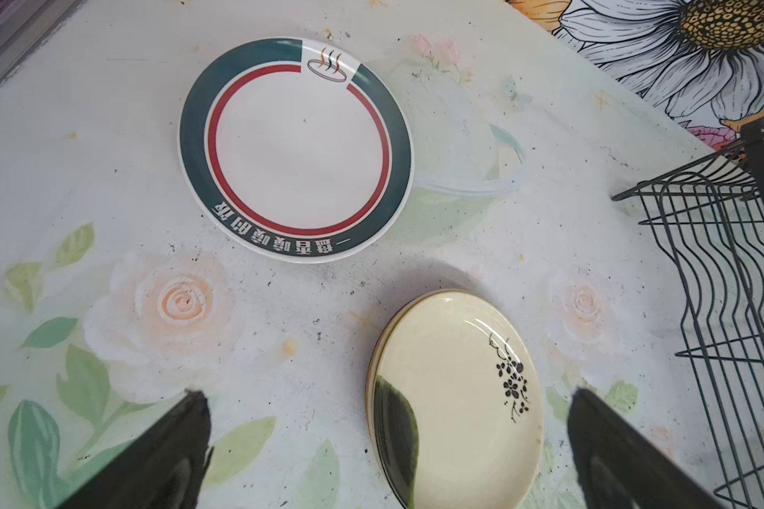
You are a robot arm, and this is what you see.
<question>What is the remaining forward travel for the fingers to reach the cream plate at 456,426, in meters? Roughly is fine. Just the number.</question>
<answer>0.12</answer>
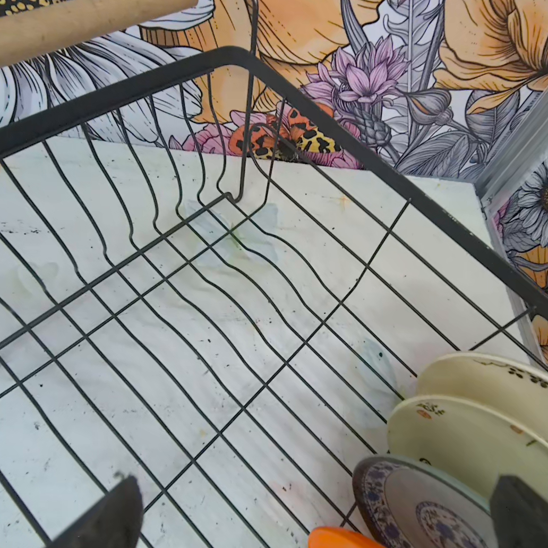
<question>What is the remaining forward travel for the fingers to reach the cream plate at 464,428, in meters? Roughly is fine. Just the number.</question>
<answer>0.12</answer>
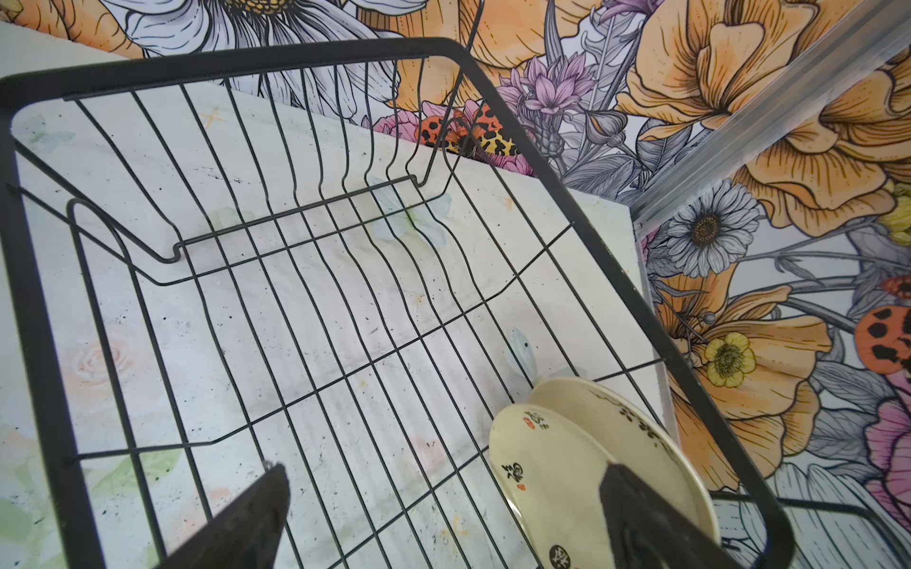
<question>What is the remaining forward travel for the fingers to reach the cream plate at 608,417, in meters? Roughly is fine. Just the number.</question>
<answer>0.11</answer>
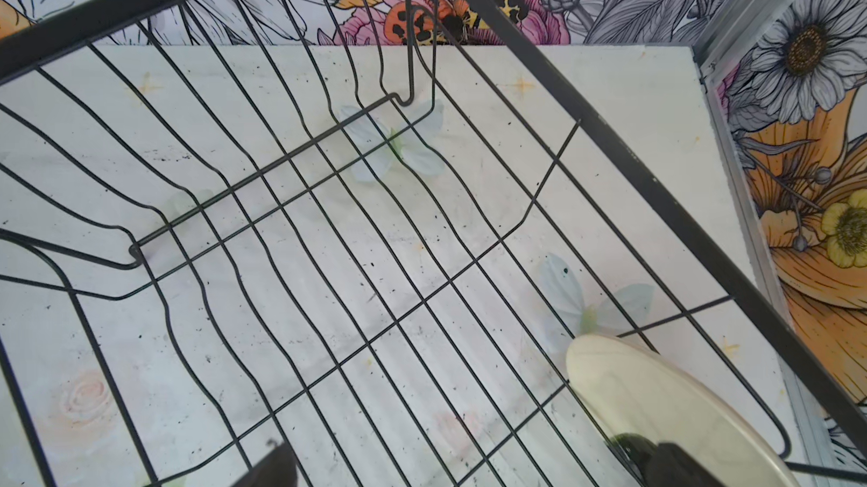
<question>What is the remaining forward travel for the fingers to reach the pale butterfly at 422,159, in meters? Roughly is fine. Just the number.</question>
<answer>0.28</answer>
